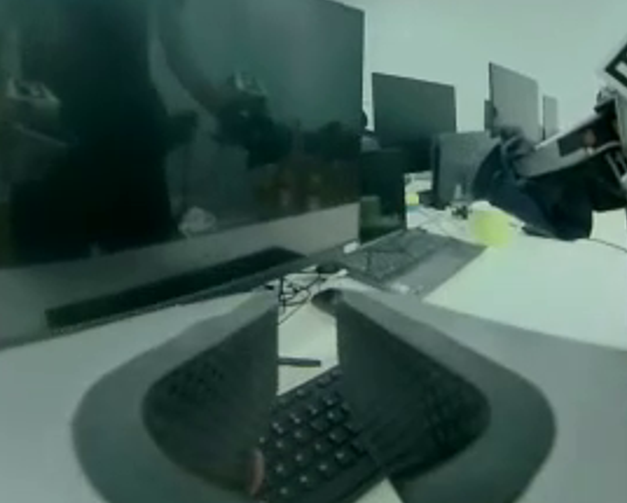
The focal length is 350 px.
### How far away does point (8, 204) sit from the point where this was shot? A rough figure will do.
0.24 meters.

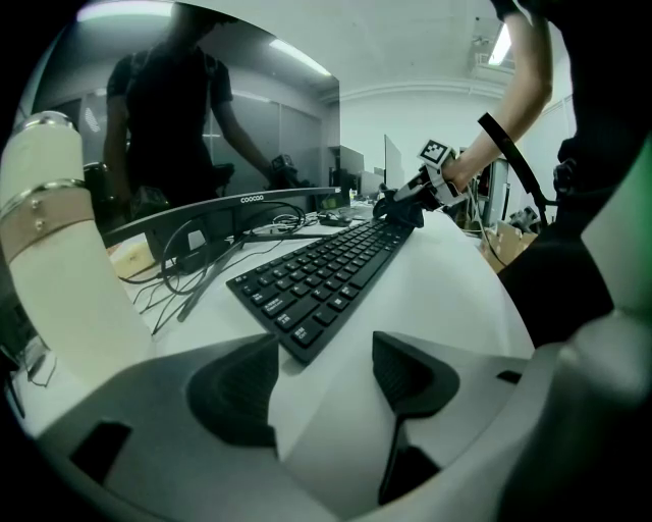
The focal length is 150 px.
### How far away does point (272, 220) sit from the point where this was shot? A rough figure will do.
0.49 meters.

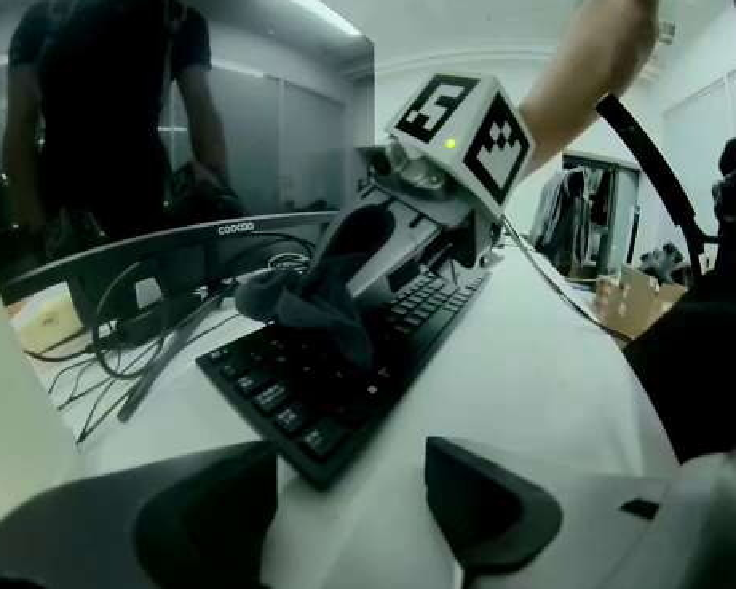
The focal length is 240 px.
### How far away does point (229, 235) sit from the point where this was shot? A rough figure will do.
0.23 meters.

